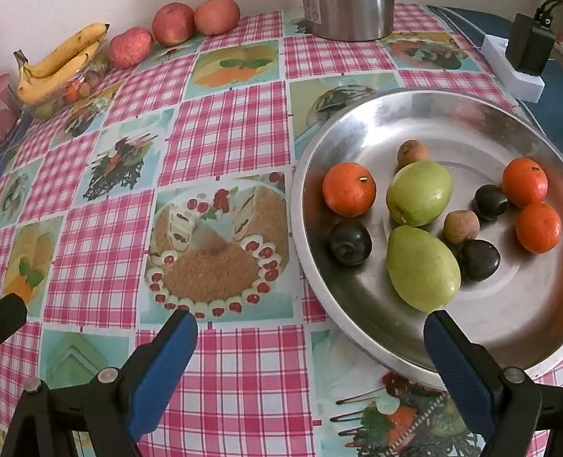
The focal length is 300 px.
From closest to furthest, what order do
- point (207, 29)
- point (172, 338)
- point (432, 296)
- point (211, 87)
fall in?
point (172, 338) → point (432, 296) → point (211, 87) → point (207, 29)

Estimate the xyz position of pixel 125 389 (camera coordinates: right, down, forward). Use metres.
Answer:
(-0.043, 0.042, 0.064)

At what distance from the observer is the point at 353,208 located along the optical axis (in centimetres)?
18.6

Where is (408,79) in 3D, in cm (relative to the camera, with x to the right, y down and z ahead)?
(13.3, -16.2, 27.1)

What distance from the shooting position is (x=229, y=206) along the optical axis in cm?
22.8

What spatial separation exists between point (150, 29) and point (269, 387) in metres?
0.58

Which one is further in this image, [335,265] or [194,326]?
[335,265]

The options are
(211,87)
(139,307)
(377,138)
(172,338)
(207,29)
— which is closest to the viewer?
(172,338)

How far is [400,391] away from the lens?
144 millimetres

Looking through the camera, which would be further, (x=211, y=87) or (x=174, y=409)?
(x=211, y=87)

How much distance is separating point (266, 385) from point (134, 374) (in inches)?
4.32

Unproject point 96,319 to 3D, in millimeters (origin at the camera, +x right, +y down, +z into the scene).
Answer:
(-153, 73, 202)

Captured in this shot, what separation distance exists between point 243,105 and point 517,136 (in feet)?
0.87

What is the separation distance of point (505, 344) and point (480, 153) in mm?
160

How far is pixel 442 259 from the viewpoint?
5.63 inches

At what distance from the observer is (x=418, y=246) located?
15.1cm

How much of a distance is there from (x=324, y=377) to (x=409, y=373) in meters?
0.05

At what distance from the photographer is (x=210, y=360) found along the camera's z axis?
0.17 metres

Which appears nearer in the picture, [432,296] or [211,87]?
[432,296]

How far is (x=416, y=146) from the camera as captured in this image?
0.651ft

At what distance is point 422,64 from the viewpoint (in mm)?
282

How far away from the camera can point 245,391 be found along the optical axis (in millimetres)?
160

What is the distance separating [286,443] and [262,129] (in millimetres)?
250
